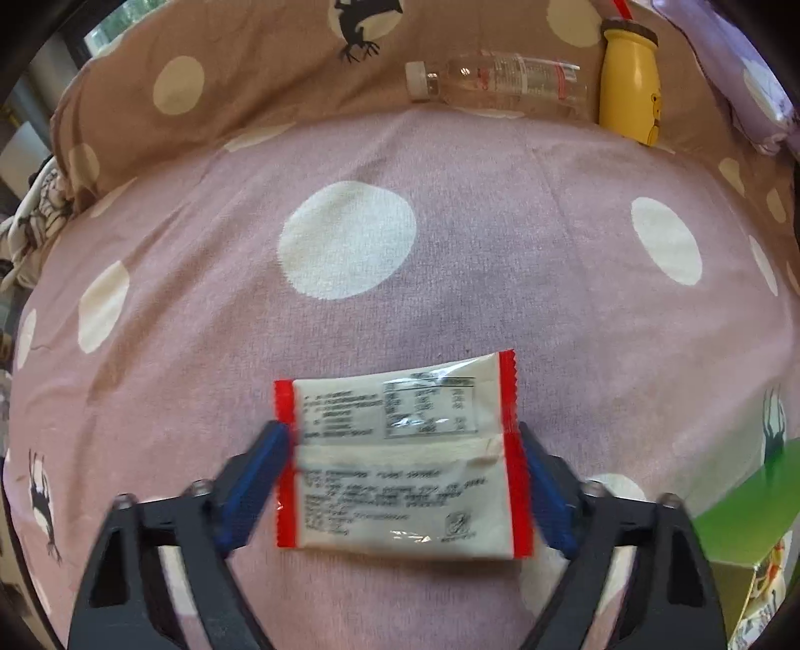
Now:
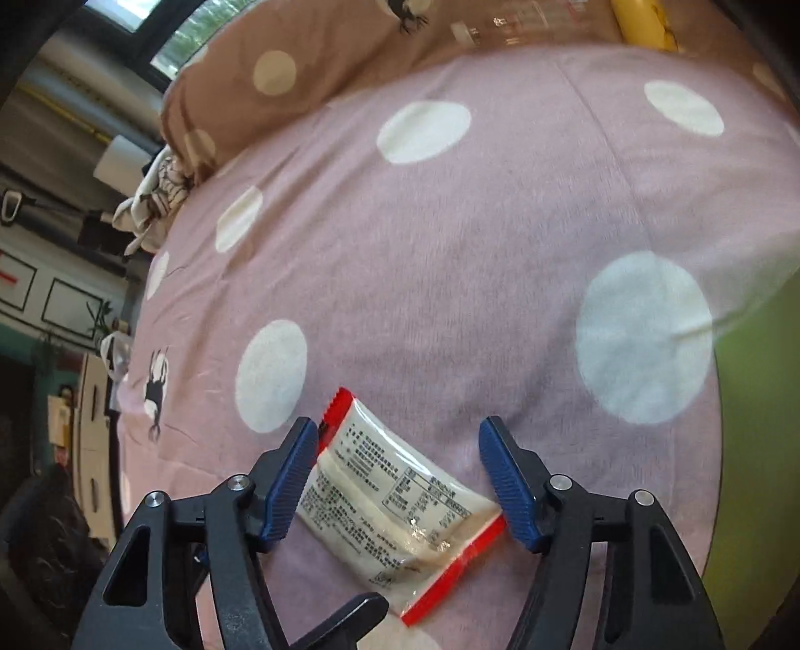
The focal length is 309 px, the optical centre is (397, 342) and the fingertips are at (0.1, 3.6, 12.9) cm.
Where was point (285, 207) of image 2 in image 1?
[152, 320]
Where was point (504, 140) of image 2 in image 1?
[462, 286]
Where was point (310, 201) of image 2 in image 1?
[182, 325]
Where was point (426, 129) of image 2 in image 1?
[350, 237]
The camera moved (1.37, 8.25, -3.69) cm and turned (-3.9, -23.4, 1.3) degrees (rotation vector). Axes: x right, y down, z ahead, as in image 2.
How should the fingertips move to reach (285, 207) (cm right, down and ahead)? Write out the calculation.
In image 1: (152, 320)
Lens distortion: too large to triangulate
Depth by eye ≈ 20.9 cm
Right of the camera ≈ -8.6 cm
Down from the camera ≈ -10.3 cm
From the fingertips = (right, down, depth) − fingertips = (-8.6, -10.3, 20.9) − (0.1, 3.6, 12.9) = (-8.7, -13.9, 8.0) cm
Between the fingers? no
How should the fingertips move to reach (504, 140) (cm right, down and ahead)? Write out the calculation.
In image 1: (462, 286)
Lens distortion: too large to triangulate
Depth by eye ≈ 14.1 cm
Right of the camera ≈ 6.1 cm
Down from the camera ≈ -11.6 cm
From the fingertips = (right, down, depth) − fingertips = (6.1, -11.6, 14.1) − (0.1, 3.6, 12.9) = (6.0, -15.2, 1.2) cm
Between the fingers? no
